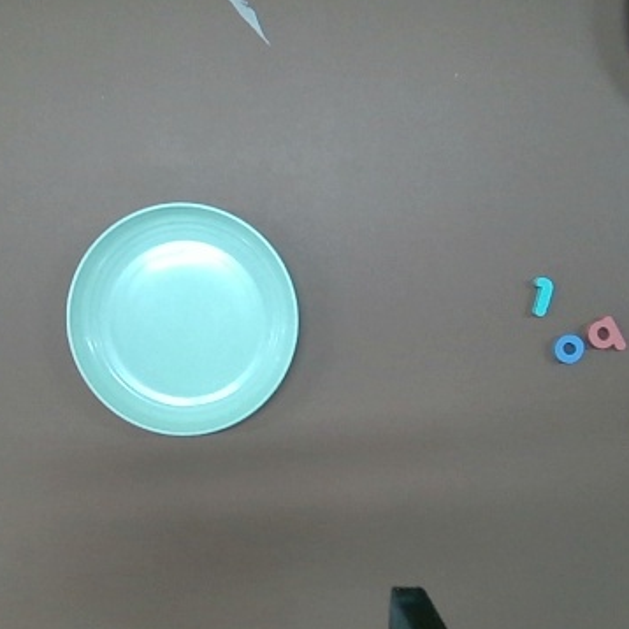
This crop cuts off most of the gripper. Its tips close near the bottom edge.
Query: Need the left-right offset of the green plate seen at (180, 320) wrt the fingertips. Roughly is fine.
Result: Left 4 cm
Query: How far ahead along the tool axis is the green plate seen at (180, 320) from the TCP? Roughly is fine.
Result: Roughly 44 cm
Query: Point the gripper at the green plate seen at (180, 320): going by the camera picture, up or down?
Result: Up
